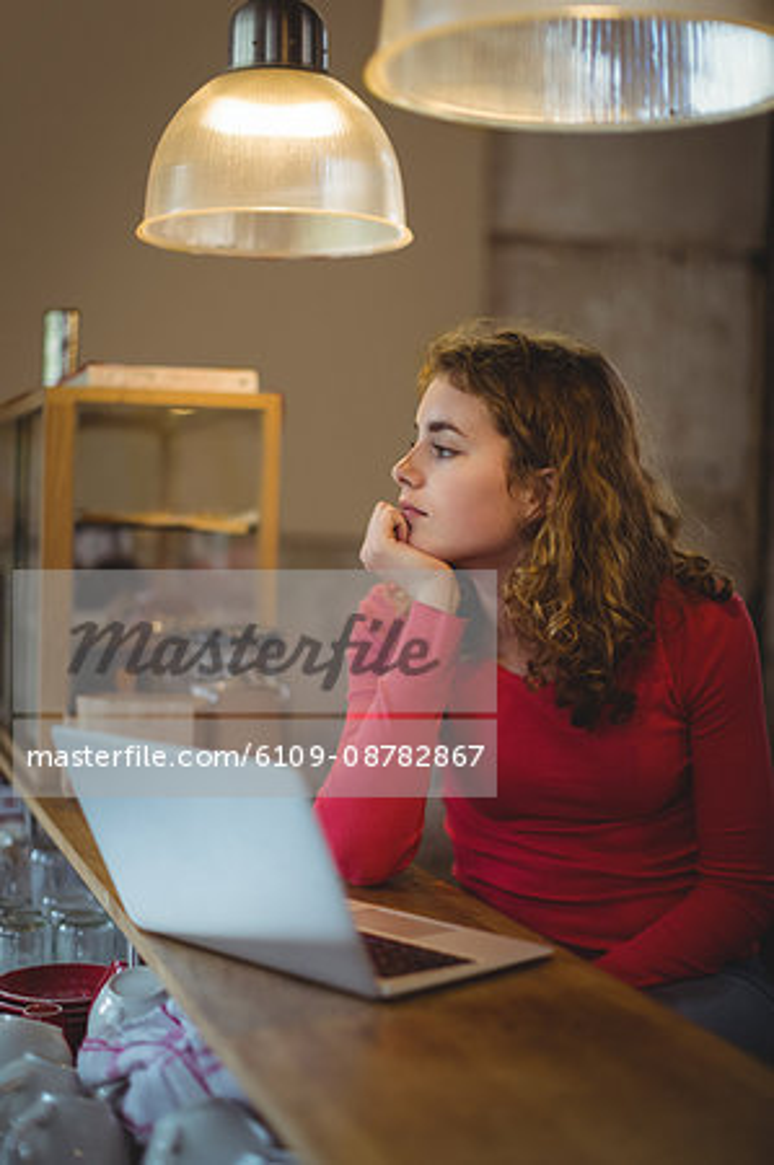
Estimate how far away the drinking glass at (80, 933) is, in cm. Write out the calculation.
Endpoints: (52, 937), (116, 937)
True size ≈ 9.1 cm
Size in the image = 116 - 52 = 64 px
Focal length ≈ 1330 px
Distance from the camera = focal length × true size / size in the image = 1330 × 9.1 / 64 = 189.1 cm
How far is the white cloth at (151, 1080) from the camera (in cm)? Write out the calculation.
Endpoints: (81, 1082), (198, 1030)
True size ≈ 12.2 cm
Size in the image = √((198 - 81)² + (1082 - 1030)²) = 128 px
Distance from the camera = focal length × true size / size in the image = 1330 × 12.2 / 128 = 126.8 cm
